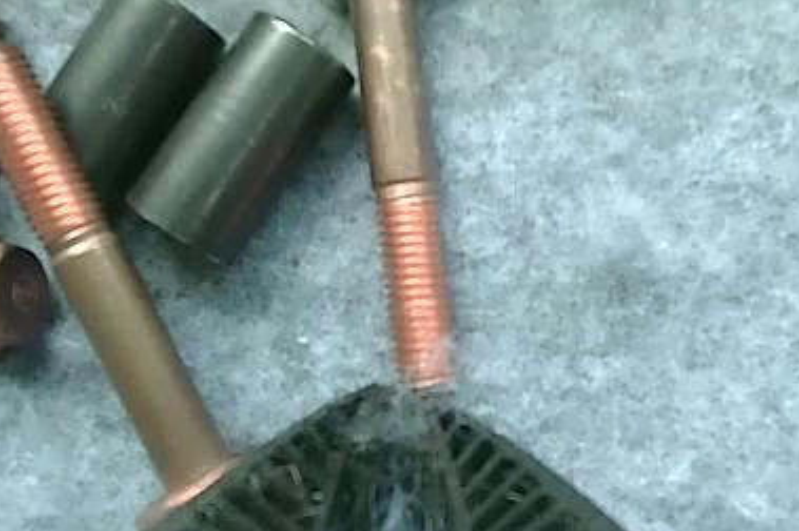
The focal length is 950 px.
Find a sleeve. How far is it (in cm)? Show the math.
Pixel: (245, 133)
Opposite edges: (173, 238), (311, 41)
Size in the image = sqrt((311 - 173)^2 + (238 - 41)^2) = 241 px
Physical size ≈ 3.4 cm
Distance from the camera = focal length * physical size / size in the image = 950 * 3.4 / 241 = 13.4 cm
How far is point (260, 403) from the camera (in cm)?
14.4
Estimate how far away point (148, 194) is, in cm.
13.7
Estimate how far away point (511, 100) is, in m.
0.15
